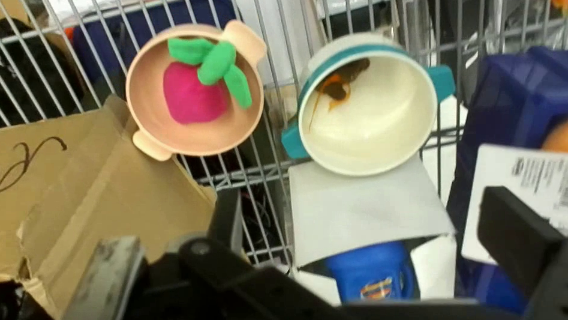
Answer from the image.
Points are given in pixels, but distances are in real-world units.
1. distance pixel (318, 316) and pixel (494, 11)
Around 0.958 m.
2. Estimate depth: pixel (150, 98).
The depth is 0.404 m.
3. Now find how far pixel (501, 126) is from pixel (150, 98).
My estimate is 0.311 m.
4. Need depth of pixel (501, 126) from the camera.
About 0.376 m.
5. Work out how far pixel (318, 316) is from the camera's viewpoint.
Maybe 0.082 m.
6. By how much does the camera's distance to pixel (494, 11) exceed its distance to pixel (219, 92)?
About 0.487 m.
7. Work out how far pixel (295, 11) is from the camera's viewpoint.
Pixel (295, 11) sits about 0.805 m away.
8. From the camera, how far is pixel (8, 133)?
0.438 m or so.
